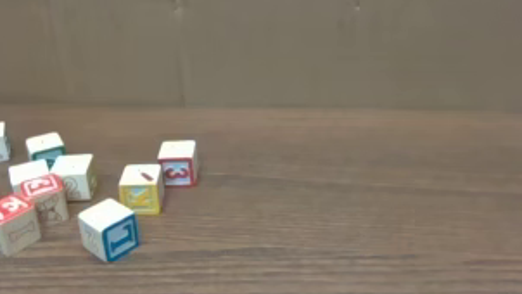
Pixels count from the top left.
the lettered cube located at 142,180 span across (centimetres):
3.4
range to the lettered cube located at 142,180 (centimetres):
44.4
